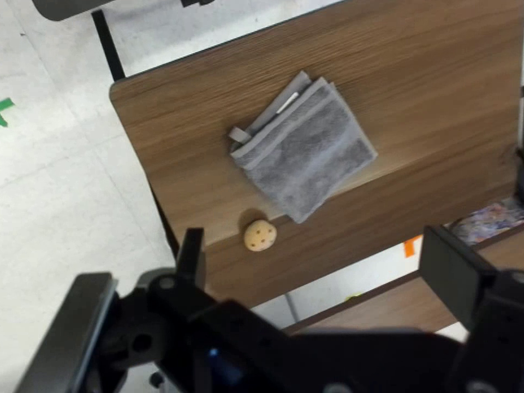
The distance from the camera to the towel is 0.605 m.
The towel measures 0.175 m across.
